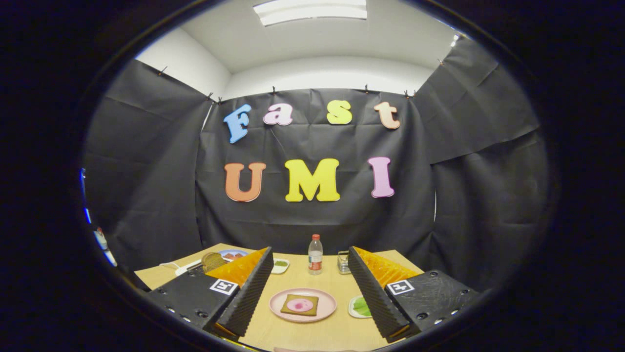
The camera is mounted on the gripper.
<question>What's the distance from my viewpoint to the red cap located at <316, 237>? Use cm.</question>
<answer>Estimated at 60.9 cm.</answer>
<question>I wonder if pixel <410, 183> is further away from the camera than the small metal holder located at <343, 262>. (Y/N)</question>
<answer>Y</answer>
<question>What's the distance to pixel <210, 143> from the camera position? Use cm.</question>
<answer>It's 101.8 cm away.</answer>
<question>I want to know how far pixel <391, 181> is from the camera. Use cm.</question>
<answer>I'd say 99.4 cm.</answer>
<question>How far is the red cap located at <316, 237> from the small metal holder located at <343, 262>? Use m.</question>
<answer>Roughly 0.189 m in a straight line.</answer>
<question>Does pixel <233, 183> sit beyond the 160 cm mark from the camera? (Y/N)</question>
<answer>N</answer>
